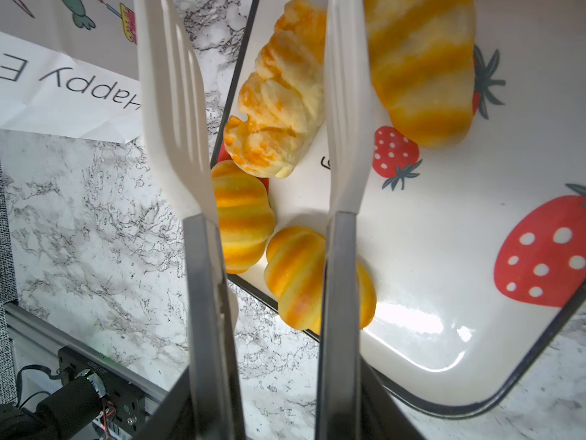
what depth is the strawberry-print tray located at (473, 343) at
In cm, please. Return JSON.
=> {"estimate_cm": 18.1}
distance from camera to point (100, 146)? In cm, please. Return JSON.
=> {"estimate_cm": 30.3}
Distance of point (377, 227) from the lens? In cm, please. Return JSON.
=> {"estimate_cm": 19.2}
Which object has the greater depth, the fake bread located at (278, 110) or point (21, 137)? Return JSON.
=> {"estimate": "point (21, 137)"}
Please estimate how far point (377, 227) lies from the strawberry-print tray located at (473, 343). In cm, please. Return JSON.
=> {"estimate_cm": 9.8}
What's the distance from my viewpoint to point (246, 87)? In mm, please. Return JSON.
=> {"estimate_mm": 167}
